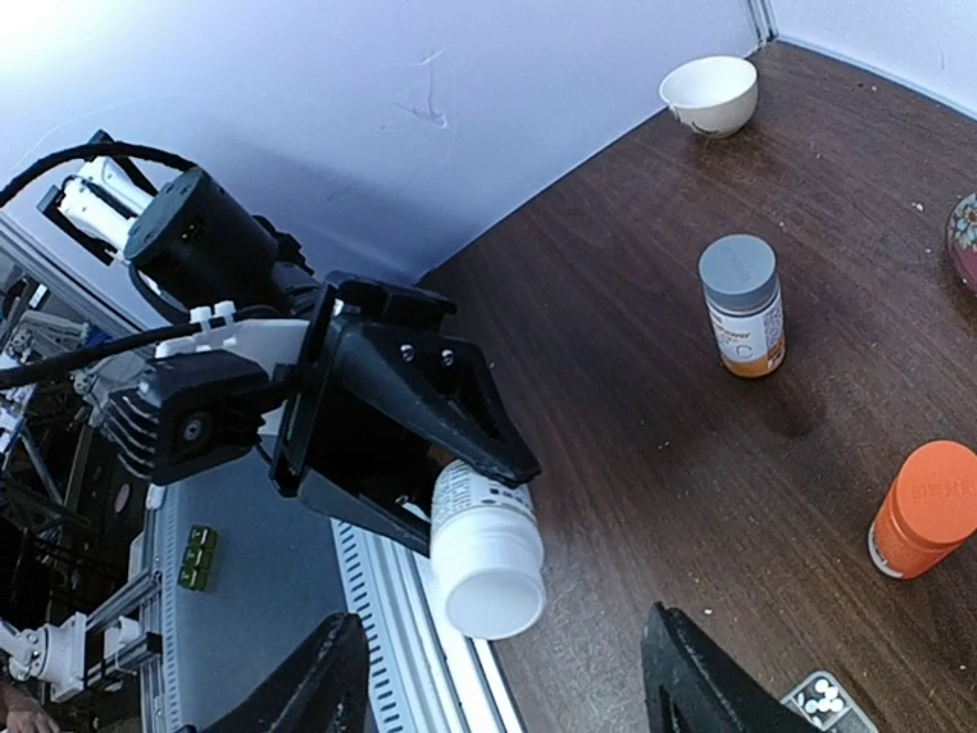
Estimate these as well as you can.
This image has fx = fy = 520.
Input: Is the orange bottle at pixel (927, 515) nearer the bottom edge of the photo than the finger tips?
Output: No.
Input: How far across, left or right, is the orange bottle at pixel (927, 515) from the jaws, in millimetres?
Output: Roughly 199 mm right for the orange bottle at pixel (927, 515).
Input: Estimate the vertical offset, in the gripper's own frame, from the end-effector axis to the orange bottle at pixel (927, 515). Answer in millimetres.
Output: The up/down offset of the orange bottle at pixel (927, 515) from the tool axis, in the gripper's own frame, is 48 mm down.
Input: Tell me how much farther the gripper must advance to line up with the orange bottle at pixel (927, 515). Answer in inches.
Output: It's 2.8 in.
